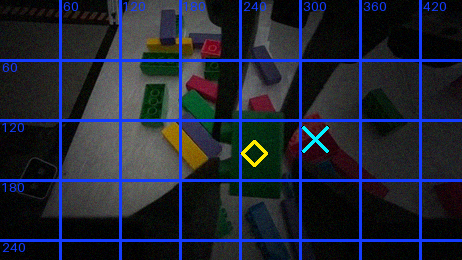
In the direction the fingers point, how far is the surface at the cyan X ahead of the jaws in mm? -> 203 mm
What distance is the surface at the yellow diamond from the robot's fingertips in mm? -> 19 mm
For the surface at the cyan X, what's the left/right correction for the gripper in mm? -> 105 mm to the right
